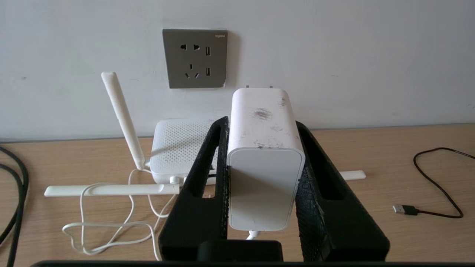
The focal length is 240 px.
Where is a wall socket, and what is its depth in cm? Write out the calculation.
Location: (195, 58)
Edges: (165, 58), (226, 58)
Size in the image = 226 - 165 = 61 px
Physical size ≈ 8.4 cm
Distance = focal length · physical size / size in the image = 240 · 8.4 / 61 = 33.0 cm
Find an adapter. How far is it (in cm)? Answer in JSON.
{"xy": [264, 155], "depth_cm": 9.2}
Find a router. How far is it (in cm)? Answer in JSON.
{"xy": [178, 148], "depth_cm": 36.4}
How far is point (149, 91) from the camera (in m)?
0.37
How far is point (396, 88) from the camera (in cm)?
43.3
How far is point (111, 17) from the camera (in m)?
0.29
